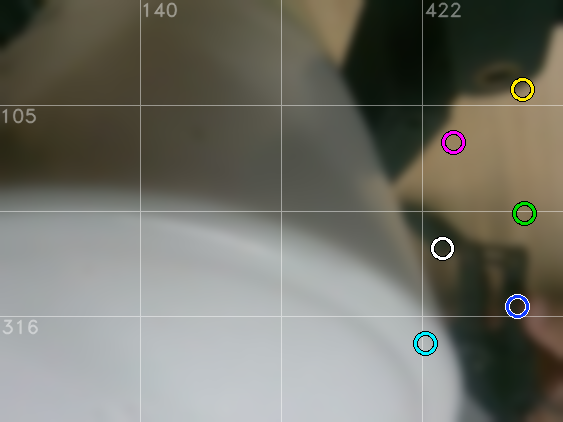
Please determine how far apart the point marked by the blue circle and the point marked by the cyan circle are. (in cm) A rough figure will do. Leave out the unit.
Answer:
26
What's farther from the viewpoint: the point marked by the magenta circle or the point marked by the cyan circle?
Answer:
point marked by the magenta circle
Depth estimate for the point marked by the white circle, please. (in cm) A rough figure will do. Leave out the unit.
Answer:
30
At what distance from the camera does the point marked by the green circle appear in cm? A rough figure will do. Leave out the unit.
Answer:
35
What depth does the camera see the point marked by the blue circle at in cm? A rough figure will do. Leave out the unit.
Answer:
28
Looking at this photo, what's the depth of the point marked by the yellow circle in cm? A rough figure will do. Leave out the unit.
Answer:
29
